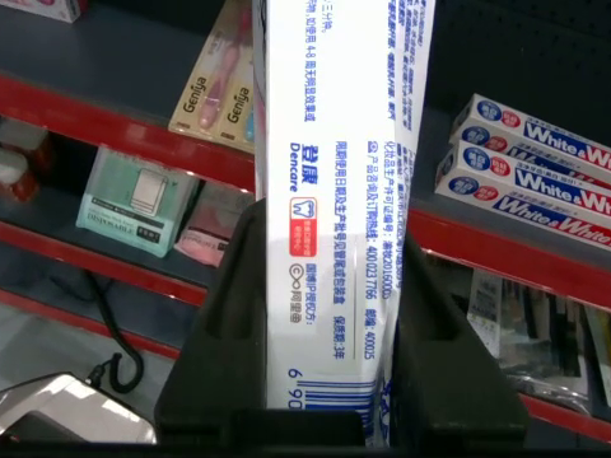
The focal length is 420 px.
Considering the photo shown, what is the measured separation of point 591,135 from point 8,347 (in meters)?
1.331

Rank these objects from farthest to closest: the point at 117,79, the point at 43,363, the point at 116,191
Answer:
the point at 43,363 → the point at 116,191 → the point at 117,79

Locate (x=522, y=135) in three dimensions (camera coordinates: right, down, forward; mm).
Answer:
(212, -92, 421)

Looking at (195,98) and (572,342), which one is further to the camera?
(572,342)

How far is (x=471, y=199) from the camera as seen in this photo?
0.406m

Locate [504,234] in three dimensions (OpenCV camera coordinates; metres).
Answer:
(0.186, 0.006, 0.402)

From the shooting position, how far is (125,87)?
1.326ft

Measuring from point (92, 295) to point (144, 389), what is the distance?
29.1 centimetres

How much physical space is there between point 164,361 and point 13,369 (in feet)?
1.267

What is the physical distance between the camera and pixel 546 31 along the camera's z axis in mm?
544

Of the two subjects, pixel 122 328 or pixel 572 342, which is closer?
pixel 572 342

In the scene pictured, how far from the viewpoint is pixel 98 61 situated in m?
0.415

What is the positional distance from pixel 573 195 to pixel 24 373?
48.94 inches

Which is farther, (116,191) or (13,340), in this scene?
(13,340)

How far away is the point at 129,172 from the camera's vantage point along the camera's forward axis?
2.397ft

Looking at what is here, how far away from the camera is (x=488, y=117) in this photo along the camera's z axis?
1.395 feet

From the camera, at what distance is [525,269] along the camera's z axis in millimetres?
416

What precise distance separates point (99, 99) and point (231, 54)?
0.150m

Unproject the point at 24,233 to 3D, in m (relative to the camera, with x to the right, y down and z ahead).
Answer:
(-0.525, 0.009, 0.737)

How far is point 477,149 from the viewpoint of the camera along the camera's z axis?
15.50 inches

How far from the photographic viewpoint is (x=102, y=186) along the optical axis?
72.8 centimetres

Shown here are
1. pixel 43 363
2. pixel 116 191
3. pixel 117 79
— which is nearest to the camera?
pixel 117 79

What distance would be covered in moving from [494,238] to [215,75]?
0.323m
